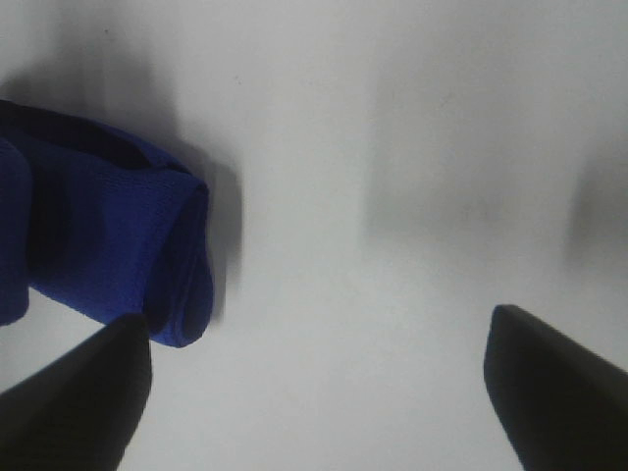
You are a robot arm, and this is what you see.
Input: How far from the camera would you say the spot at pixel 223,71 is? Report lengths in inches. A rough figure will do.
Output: 8 inches from the camera.
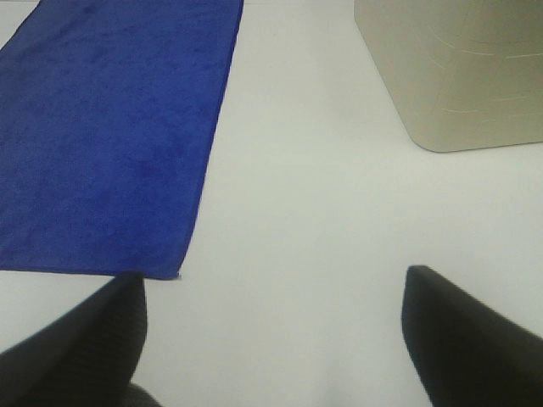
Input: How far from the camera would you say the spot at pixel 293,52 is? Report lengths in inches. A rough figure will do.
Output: 23 inches from the camera.
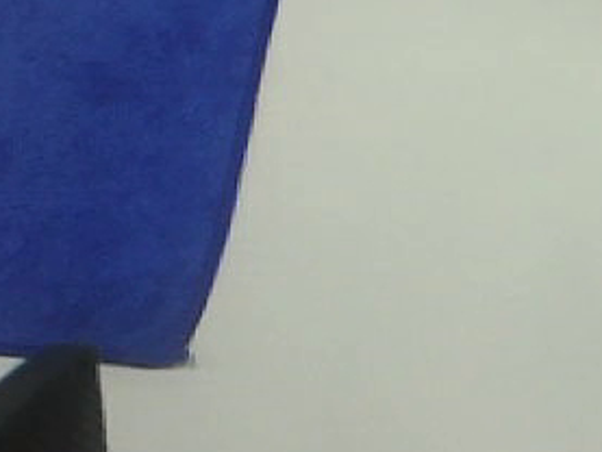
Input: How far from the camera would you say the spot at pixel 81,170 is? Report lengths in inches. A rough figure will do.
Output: 18 inches from the camera.
